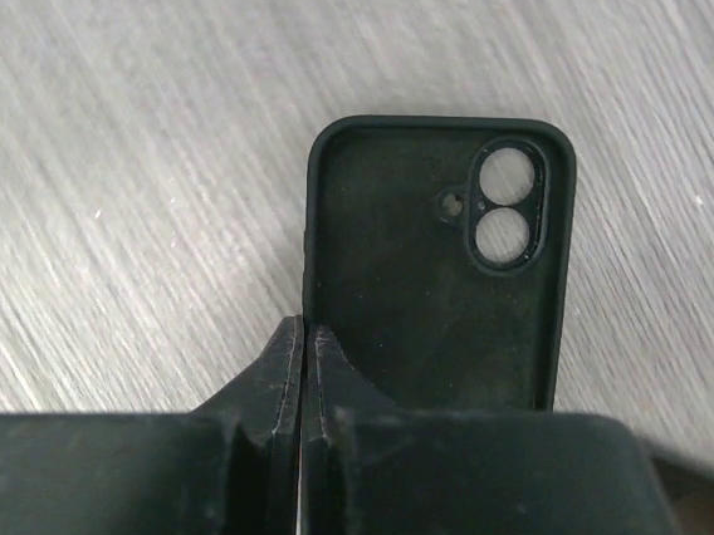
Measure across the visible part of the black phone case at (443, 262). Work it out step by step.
True size ~ 8.0 cm
Opposite edges: (306, 258), (566, 266)
Size in the image = sqrt((566 - 306)**2 + (266 - 258)**2) = 260 px
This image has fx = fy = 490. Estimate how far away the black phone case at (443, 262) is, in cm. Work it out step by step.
Distance = focal length * true size / size in the image = 490 * 8.0 / 260 = 15.1 cm
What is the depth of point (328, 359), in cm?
10.9
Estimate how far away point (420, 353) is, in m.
0.157
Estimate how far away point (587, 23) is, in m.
0.144
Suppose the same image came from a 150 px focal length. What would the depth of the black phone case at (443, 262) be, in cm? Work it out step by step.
Distance = focal length * true size / size in the image = 150 * 8.0 / 260 = 4.6 cm
